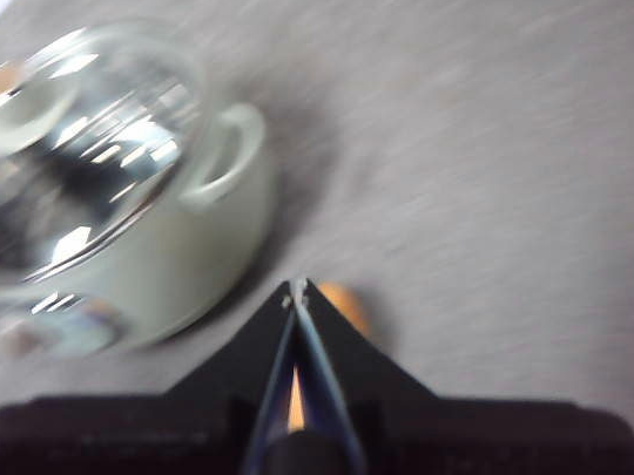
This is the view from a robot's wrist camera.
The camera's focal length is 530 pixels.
How much does the wrist need to advance for the fingertips to be even with the lid at x=74, y=135?
0.321 m forward.

Could you tell me how far to the left or right the lid at x=74, y=135 is from the fingers?
Roughly 0.187 m to the left for the lid at x=74, y=135.

